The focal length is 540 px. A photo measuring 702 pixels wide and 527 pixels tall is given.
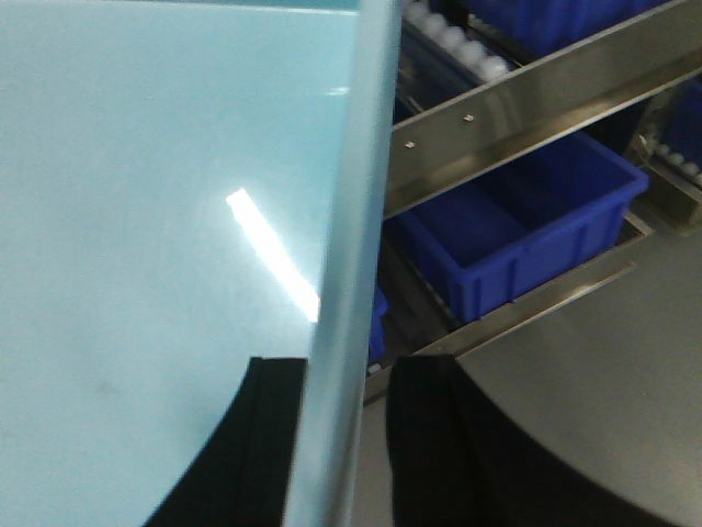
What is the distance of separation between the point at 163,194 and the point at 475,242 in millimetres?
860

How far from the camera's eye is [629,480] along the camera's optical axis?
1.06 m

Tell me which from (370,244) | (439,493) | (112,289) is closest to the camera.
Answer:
(439,493)

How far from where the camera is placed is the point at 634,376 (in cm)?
106.5

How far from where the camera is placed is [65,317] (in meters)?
0.23

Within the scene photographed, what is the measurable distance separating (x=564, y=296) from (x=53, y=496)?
0.99 m

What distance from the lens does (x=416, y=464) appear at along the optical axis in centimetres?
8.1

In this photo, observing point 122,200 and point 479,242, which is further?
point 479,242

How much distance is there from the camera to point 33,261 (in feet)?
0.80

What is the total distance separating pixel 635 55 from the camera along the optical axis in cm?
51.1

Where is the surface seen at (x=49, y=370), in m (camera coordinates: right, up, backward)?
(-0.127, -0.053, -0.231)

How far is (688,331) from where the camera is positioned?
1.04m

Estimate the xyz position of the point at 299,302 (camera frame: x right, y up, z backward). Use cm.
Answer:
(-2.2, -2.5, -23.3)

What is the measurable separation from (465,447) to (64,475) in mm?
198

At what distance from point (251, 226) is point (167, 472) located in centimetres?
10.6

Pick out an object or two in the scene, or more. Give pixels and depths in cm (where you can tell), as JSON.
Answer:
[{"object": "blue crate", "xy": [516, 231]}, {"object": "steel rail", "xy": [516, 110], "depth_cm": 50.0}]

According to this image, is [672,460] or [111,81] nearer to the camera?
[111,81]

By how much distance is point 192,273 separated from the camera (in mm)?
240
